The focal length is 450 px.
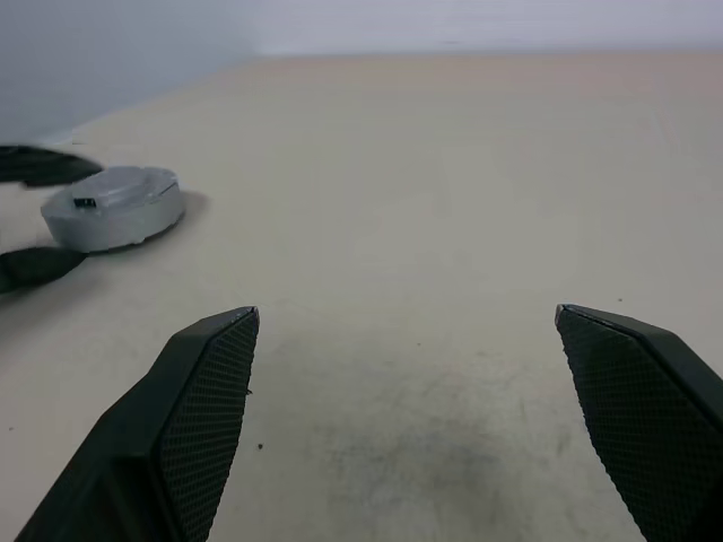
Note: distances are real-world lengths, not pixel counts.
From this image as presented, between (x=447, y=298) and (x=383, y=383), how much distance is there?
0.194 ft

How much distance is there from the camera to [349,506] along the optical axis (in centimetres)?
14.1

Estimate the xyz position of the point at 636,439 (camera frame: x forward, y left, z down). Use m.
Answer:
(0.075, -0.048, 0.029)

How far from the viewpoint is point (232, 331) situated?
0.09 meters

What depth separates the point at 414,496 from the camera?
142 mm

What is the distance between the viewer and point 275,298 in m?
0.23

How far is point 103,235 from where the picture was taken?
0.904ft

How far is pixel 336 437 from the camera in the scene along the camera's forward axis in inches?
6.34

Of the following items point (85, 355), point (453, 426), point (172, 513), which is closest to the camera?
point (172, 513)

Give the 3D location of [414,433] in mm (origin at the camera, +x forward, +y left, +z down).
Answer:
(160, -21, 58)

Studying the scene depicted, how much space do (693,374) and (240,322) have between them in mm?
79

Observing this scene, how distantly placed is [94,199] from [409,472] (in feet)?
0.79

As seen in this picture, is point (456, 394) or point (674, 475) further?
point (456, 394)

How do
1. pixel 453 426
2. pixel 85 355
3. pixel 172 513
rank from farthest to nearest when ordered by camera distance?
1. pixel 85 355
2. pixel 453 426
3. pixel 172 513

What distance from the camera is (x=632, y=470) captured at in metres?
0.08

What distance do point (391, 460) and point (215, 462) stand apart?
0.298 ft

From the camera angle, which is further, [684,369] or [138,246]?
[138,246]

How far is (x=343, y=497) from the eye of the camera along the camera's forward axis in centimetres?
14.3

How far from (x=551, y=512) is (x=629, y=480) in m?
0.07

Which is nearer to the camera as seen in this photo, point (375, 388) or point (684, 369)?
point (684, 369)

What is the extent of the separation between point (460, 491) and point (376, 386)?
1.99 inches

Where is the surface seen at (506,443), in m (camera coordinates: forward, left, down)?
(0.152, -0.052, 0.059)

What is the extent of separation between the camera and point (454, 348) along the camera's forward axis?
0.620 feet
